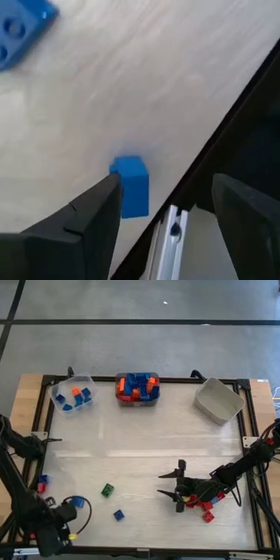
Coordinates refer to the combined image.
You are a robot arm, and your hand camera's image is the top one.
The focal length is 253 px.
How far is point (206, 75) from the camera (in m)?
0.180
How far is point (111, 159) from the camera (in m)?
0.186
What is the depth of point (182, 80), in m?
0.177
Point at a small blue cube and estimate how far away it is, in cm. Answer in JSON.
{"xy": [131, 184], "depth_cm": 15.9}
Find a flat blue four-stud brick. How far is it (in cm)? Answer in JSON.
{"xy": [1, 27], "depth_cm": 12.4}
